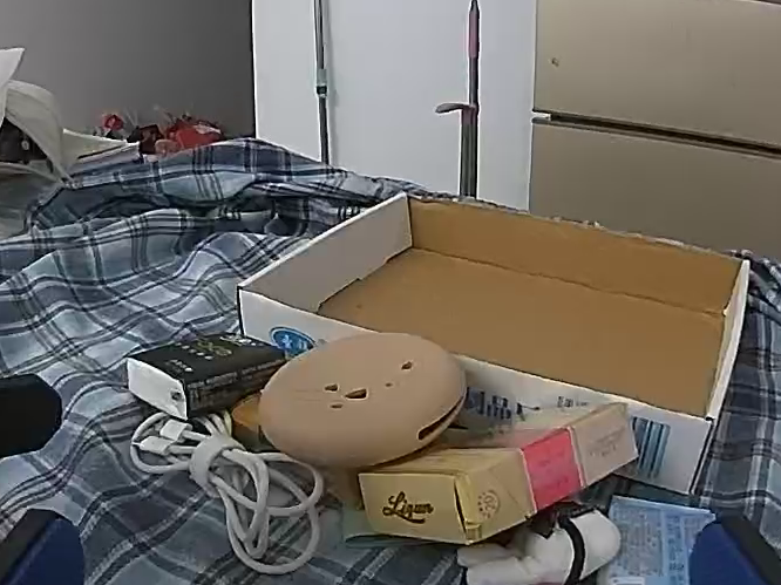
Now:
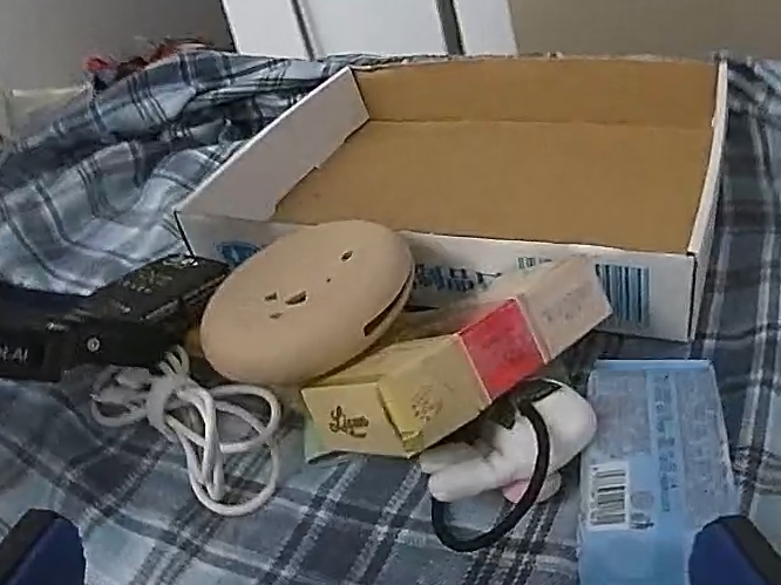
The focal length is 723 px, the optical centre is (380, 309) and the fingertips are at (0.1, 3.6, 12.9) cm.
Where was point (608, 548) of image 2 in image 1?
out of view
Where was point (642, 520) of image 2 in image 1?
out of view
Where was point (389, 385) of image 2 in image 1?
[464, 480]
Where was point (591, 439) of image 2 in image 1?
[614, 556]
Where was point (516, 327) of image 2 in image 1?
[565, 453]
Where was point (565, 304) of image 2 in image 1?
[603, 443]
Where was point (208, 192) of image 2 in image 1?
[269, 278]
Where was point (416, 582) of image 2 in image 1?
out of view
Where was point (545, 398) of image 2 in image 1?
[580, 516]
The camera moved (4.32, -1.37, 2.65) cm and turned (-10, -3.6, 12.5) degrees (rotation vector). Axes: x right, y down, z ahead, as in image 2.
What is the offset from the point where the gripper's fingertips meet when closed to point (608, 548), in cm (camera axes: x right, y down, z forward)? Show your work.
Match in image 1: out of view, so can't triangulate
Estimated depth ≈ 17.0 cm
Right of the camera ≈ 5.8 cm
Down from the camera ≈ 6.1 cm
Offset = (right, down, depth) − fingertips = (5.8, 6.1, 17.0) − (0.1, 3.6, 12.9) = (5.7, 2.5, 4.1) cm
Is that point where the fingertips would close? no
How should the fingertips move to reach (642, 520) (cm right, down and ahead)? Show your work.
Match in image 1: out of view, so can't triangulate
Estimated depth ≈ 17.0 cm
Right of the camera ≈ 6.7 cm
Down from the camera ≈ 5.4 cm
Offset = (right, down, depth) − fingertips = (6.7, 5.4, 17.0) − (0.1, 3.6, 12.9) = (6.6, 1.8, 4.1) cm
Is that point where the fingertips would close? no
